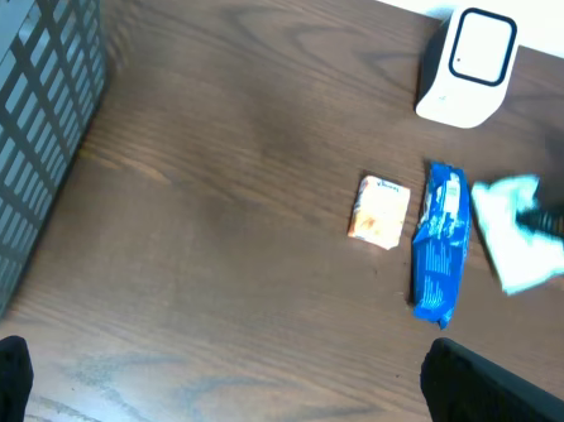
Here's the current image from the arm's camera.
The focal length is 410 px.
Bucketing x into two bins where bin 0 is the right half, which does the blue packet near (444, 226) fall in, column 1 or column 0?
column 0
If I push the white barcode scanner from its right side, will it move toward the centre or away from the centre of the photo?
toward the centre
After a vertical flip of this frame, where would the white barcode scanner appear: right or left?
right
Using top-left origin pixel coordinates, which of the white barcode scanner or the blue packet near (444, 226) has the minimum vertical coordinate?
the white barcode scanner
Would the blue packet near (444, 226) be right of centre in a horizontally flipped copy of this image?
no
